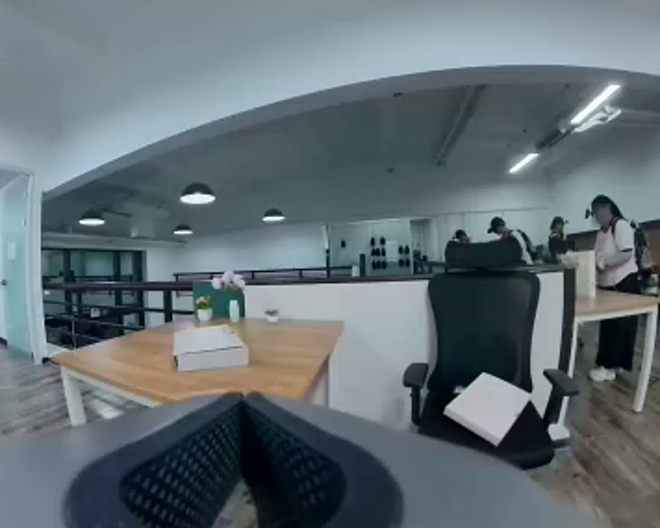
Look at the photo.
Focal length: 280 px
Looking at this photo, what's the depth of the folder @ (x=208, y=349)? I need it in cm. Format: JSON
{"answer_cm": 83.4}
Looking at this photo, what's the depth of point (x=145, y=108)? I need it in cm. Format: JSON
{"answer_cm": 186.6}
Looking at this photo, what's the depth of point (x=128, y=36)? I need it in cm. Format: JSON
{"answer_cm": 185.6}
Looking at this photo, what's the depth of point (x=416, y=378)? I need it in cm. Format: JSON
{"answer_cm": 106.4}
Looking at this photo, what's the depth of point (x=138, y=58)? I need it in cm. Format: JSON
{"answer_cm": 185.3}
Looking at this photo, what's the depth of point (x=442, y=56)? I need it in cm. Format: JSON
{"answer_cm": 146.6}
